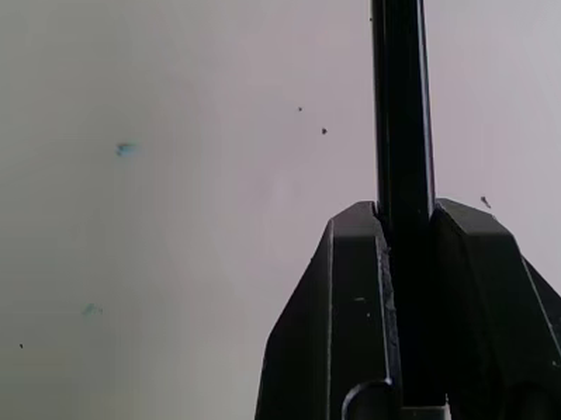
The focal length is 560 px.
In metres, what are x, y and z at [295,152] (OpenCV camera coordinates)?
(0.005, -0.017, 0.162)

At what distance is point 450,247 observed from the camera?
7.7 centimetres

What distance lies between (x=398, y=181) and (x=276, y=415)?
4.2 cm

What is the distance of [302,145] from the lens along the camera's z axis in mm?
163

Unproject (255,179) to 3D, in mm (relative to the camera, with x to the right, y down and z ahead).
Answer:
(-7, -9, 156)

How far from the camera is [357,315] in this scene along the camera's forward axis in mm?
64

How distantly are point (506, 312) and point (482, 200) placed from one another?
0.117m

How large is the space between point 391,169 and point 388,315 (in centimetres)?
2.9

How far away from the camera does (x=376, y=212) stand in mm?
89

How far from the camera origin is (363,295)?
2.63 inches

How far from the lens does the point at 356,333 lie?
6.2 centimetres

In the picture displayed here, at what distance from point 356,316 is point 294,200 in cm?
9.4

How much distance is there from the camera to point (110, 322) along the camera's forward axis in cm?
13.6

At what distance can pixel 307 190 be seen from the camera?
159 mm

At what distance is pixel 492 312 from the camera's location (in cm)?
6.3

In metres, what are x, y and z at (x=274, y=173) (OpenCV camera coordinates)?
(-0.001, -0.010, 0.158)
